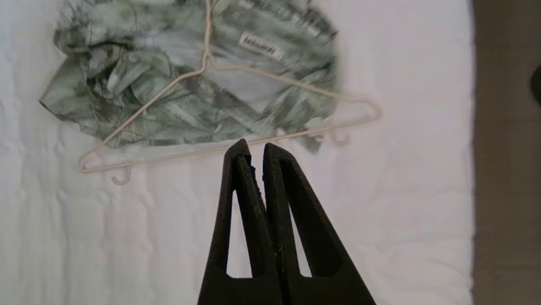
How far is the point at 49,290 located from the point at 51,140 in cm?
21.1

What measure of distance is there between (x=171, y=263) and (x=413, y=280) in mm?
321

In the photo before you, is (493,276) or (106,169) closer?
(106,169)

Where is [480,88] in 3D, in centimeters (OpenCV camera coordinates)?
(57.4, -17.4, 114.7)

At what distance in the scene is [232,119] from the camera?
506mm

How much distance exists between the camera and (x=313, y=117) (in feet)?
1.719

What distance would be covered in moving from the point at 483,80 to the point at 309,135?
2.735ft

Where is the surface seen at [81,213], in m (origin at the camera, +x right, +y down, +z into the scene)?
(-0.265, 0.085, 0.520)

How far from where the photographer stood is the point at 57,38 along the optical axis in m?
0.479

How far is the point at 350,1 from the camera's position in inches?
21.11

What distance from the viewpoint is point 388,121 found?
530 mm

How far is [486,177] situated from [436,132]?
0.699 metres

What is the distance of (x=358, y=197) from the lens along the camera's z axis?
0.523 meters

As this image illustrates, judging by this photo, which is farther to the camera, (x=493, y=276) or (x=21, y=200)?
(x=493, y=276)

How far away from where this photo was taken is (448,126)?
537mm

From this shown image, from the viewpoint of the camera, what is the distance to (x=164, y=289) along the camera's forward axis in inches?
20.38

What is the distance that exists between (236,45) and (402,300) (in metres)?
0.388

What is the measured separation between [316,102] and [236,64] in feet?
0.371

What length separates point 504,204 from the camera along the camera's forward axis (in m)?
1.122

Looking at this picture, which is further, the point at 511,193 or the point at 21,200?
the point at 511,193

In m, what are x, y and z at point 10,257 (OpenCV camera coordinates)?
(-0.370, 0.149, 0.514)
